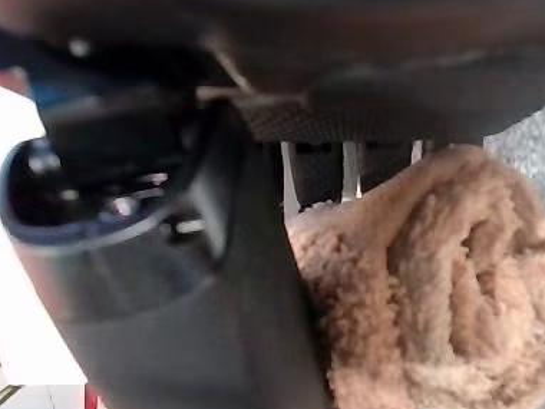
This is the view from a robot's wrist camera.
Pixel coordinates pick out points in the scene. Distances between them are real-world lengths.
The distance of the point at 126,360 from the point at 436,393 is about 5.0 cm.
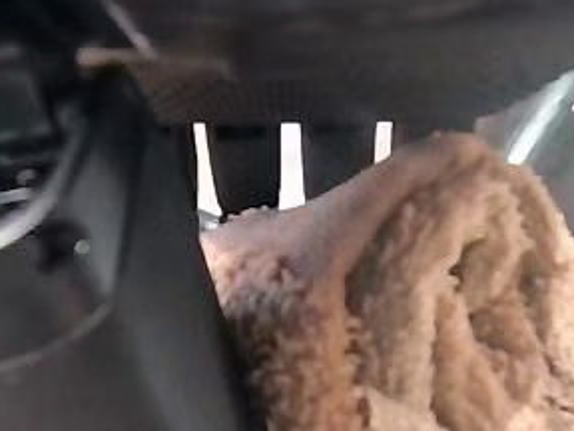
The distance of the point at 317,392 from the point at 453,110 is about 3.7 cm.
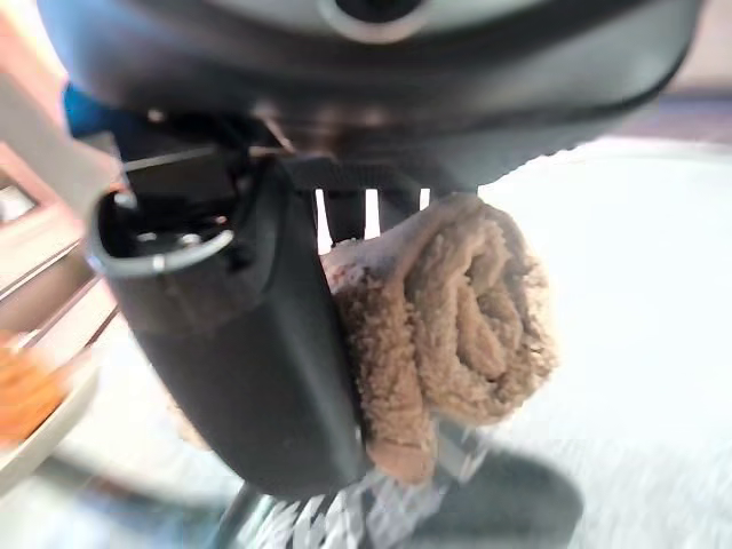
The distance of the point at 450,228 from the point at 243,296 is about 4.7 cm.
